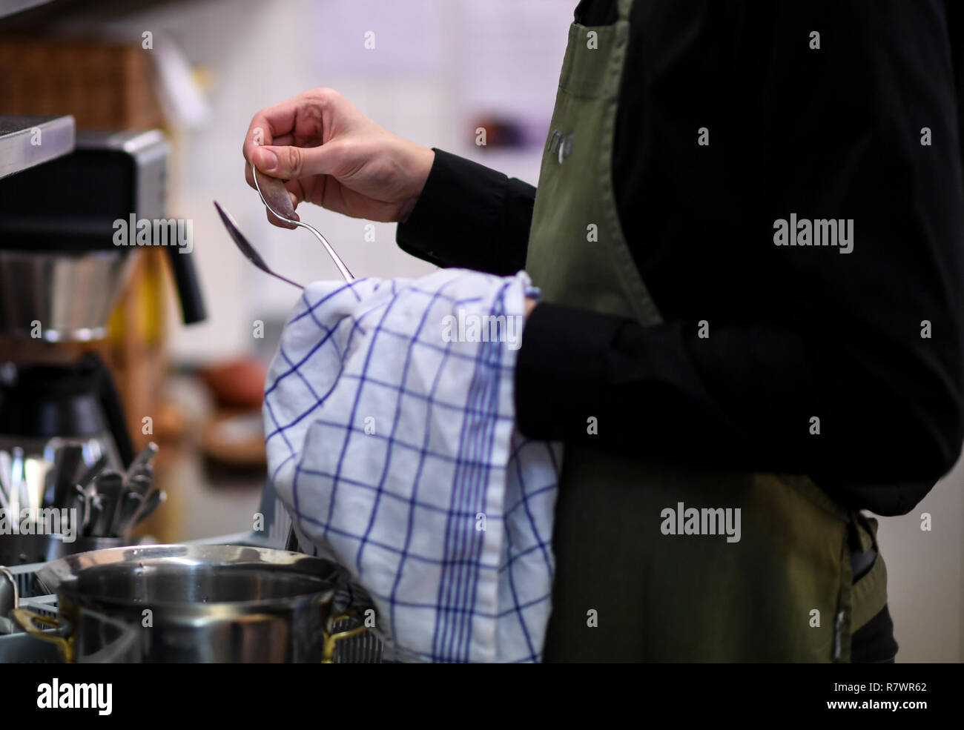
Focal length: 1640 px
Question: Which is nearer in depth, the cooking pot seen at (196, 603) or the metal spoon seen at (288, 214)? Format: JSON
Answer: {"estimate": "cooking pot"}

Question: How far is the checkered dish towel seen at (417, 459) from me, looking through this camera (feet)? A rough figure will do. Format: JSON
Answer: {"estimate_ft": 4}

